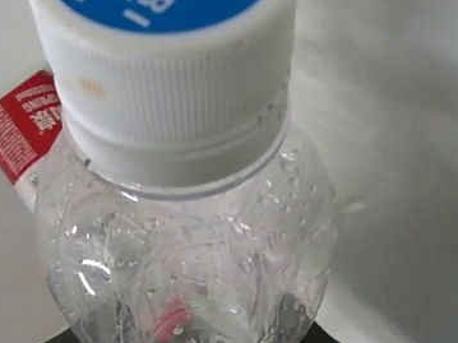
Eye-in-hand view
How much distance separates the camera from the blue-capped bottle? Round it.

8 cm

